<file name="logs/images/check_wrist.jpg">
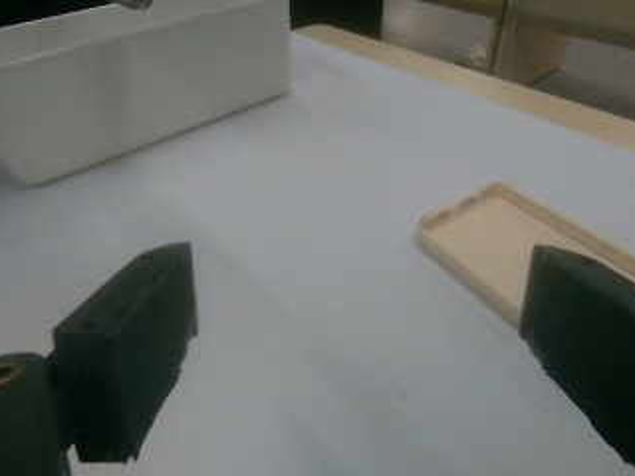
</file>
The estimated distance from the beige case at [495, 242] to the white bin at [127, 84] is 29.6 centimetres.
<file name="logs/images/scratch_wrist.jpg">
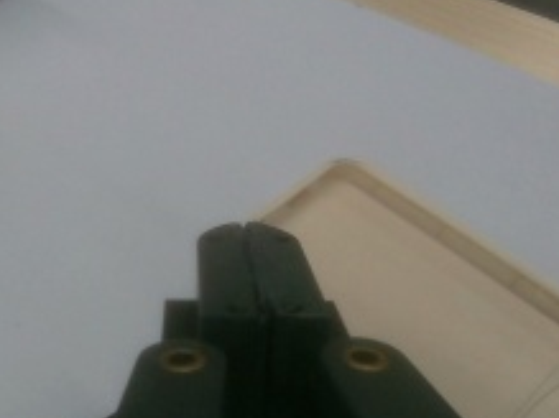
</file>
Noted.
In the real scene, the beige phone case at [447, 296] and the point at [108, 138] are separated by 15.9 centimetres, point to point.
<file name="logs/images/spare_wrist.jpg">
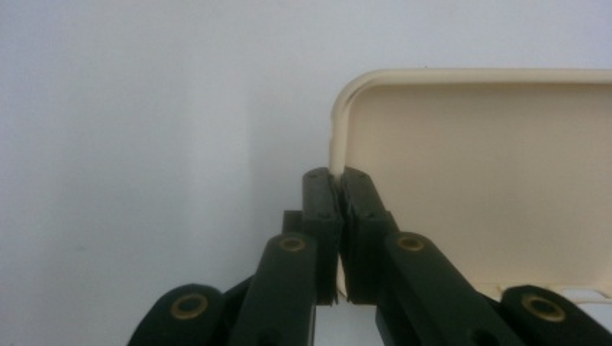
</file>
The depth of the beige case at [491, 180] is 9.2 centimetres.
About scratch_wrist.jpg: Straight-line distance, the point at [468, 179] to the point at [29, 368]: 19.3 centimetres.
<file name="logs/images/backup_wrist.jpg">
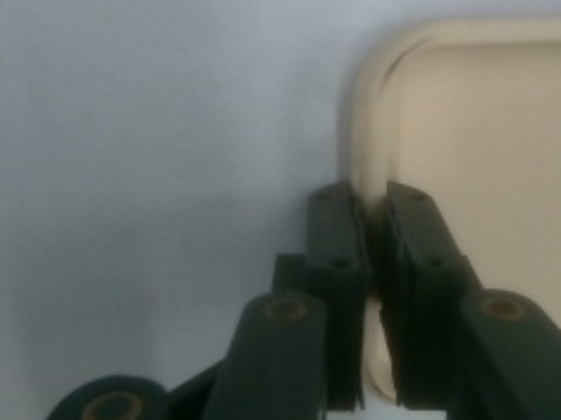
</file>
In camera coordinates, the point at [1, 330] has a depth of 11.2 centimetres.
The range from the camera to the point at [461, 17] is 9.5 centimetres.
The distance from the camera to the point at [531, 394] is 5.1 centimetres.
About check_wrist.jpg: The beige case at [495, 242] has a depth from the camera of 26.6 centimetres.
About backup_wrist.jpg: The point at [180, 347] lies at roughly 11.7 centimetres from the camera.
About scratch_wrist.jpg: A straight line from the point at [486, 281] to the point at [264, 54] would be 16.4 centimetres long.
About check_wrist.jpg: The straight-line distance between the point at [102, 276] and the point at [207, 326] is 8.4 centimetres.
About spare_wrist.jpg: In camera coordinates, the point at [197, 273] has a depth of 14.6 centimetres.
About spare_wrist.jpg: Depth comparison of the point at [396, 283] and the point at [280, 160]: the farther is the point at [280, 160].
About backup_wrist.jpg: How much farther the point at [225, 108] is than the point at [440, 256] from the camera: 2.8 centimetres.
